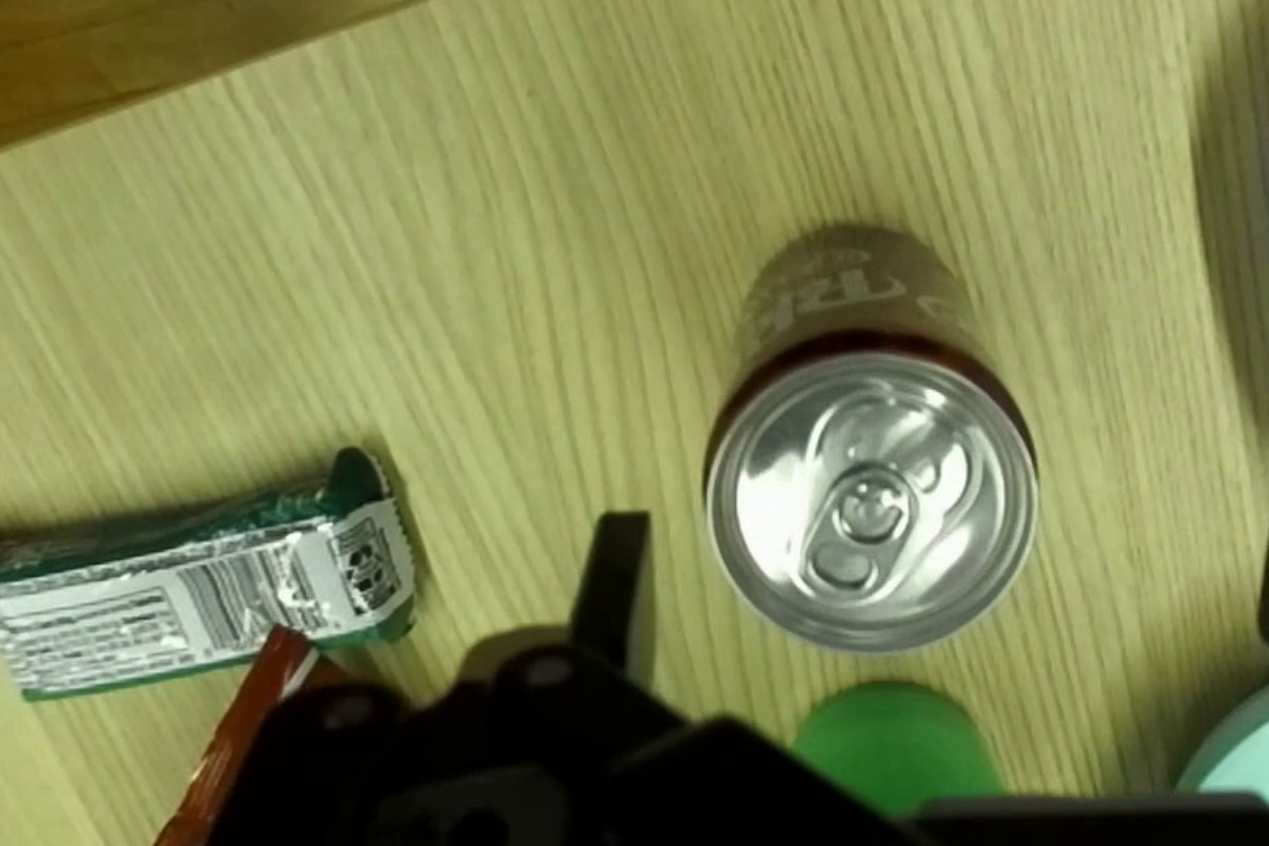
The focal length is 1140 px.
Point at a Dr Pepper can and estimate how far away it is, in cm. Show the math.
Pixel: (869, 448)
Edges: (725, 404), (1036, 482)
Size in the image = sqrt((1036 - 725)^2 + (482 - 404)^2) = 321 px
True size ≈ 5.2 cm
Depth = focal length * true size / size in the image = 1140 * 5.2 / 321 = 18.5 cm
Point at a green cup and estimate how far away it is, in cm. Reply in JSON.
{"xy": [891, 742], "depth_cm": 28.5}
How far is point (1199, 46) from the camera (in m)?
0.257
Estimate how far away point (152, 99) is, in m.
0.274
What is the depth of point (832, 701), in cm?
31.5
